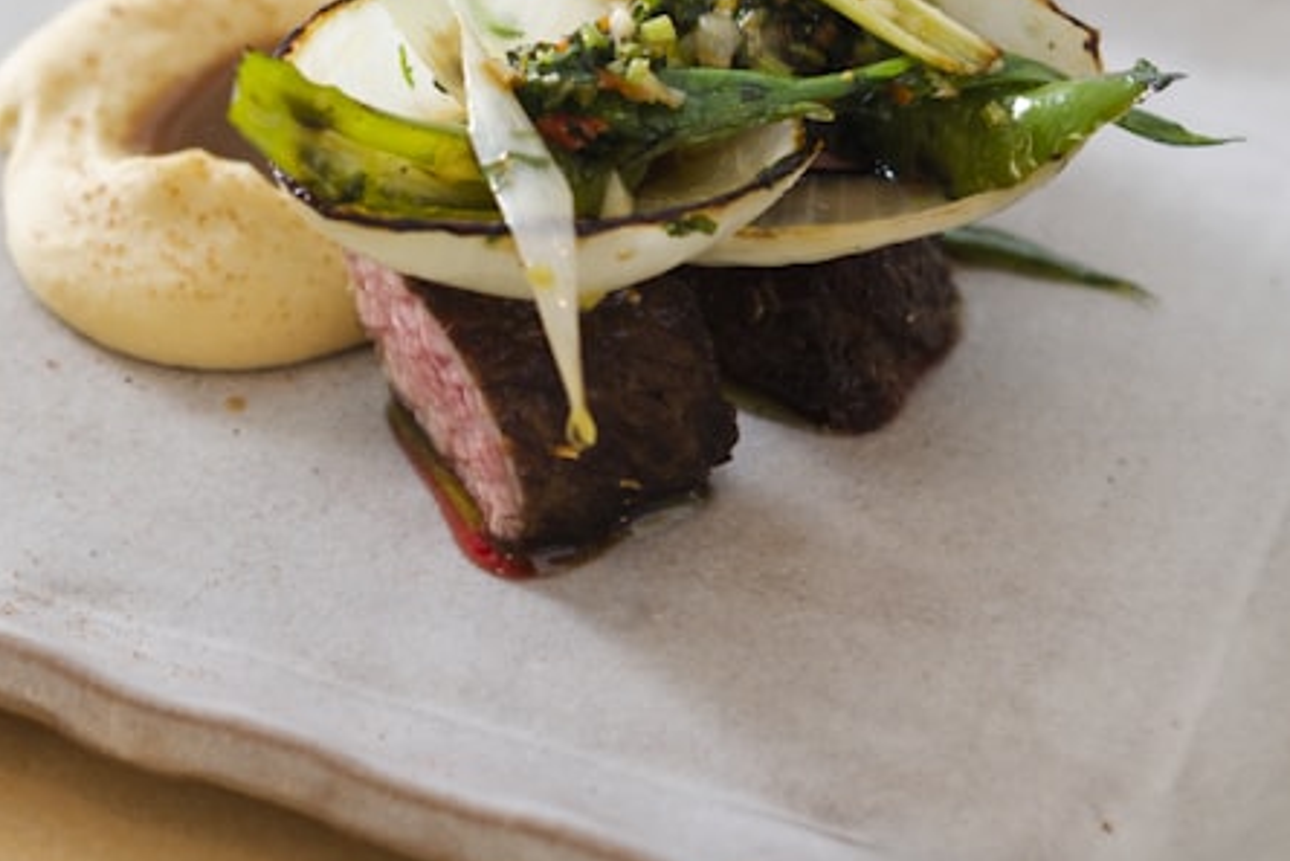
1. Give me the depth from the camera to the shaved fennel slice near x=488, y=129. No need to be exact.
Around 45 centimetres.
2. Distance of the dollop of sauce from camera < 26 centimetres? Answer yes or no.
No.
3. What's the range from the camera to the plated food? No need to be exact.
Around 46 centimetres.
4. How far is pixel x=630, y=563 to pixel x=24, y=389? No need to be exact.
Around 7 centimetres.
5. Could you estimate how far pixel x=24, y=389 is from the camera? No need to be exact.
Around 49 centimetres.
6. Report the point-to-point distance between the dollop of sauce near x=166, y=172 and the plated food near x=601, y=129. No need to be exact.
Around 7 centimetres.
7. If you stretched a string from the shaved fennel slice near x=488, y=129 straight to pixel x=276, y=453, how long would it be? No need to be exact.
Around 5 centimetres.
